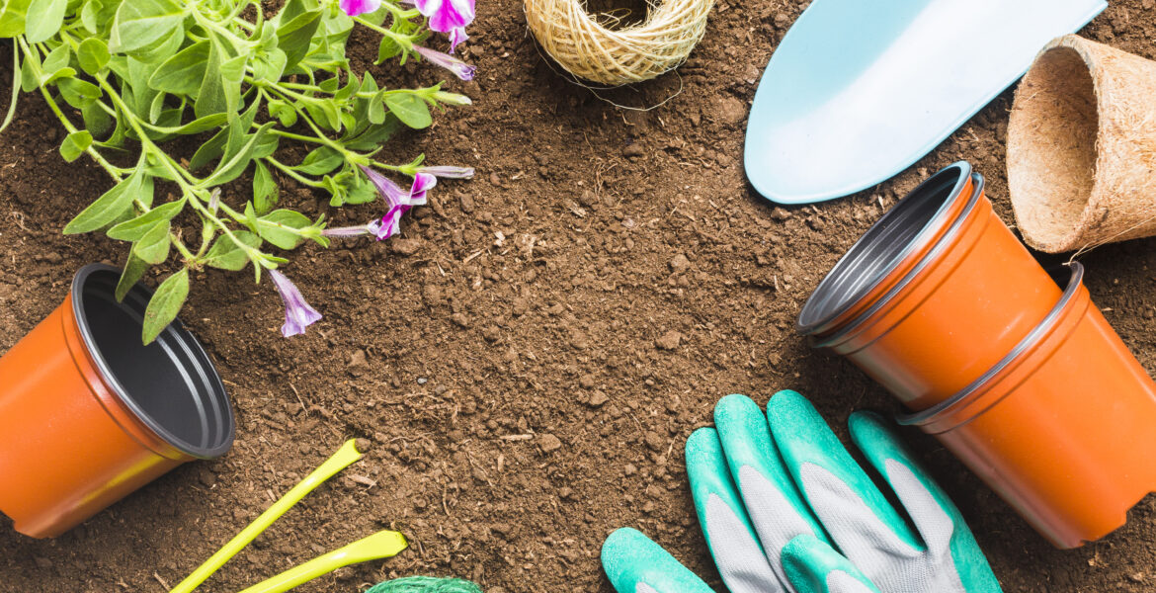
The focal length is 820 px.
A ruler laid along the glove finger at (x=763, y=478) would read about 88 millimeters.
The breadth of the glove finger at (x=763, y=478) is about 23 millimeters.
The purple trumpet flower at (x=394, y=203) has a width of 30 millimeters.
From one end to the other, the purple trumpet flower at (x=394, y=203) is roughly 47 millimeters.
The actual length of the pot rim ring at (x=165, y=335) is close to 98 millimeters.
